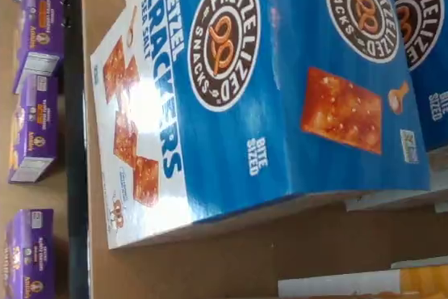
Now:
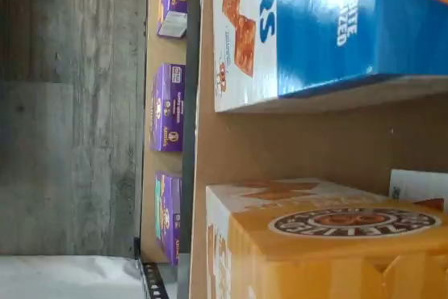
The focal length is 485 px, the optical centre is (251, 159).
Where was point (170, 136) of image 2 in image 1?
[33, 286]
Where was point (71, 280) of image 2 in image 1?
out of view
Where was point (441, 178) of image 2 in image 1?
[323, 281]
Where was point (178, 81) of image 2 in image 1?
[39, 226]
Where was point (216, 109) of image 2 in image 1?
[111, 246]
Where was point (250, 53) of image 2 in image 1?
[154, 188]
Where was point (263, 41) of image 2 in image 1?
[169, 177]
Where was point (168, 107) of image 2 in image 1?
[28, 255]
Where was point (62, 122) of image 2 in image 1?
out of view
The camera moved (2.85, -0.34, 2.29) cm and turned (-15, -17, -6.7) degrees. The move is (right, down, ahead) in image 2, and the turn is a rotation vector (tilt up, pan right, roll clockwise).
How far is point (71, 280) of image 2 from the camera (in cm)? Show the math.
Match in image 1: out of view, so can't triangulate
Depth by eye ~ 92.9 cm
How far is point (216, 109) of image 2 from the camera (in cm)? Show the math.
Match in image 1: (111, 246)
Lens distortion: small
Corrected for the turn = (111, 246) rotated by (15, 17, 6.7) degrees = (258, 109)
Shift in x = 258 - 216 = 42 px
Pixels from centre = 258 - 251 = 7 px
Depth = (focal length * move right - pixels from centre * move ahead) / shift = (485 * 2.85 - 7 * 2.29) / 42 = (1382.25 - 16.03) / 42 = 1366.22 / 42 = 32.5 cm
